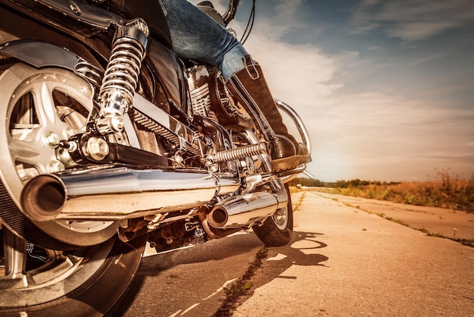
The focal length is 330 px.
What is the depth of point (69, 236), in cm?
83.0
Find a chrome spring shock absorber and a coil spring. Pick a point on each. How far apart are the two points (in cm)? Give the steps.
Chrome spring shock absorber: pixel (121, 76), depth ~ 86.9 cm
Coil spring: pixel (123, 70), depth ~ 87.9 cm
Difference across the image ~ 1.8 cm
Depth difference = 87.9 - 86.9 = 1.0 cm
Total distance = sqrt(difference across the image**2 + depth difference**2) = sqrt(1.8**2 + 1.0**2) = 2.1 cm
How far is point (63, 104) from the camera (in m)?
0.946
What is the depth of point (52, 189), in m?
0.623
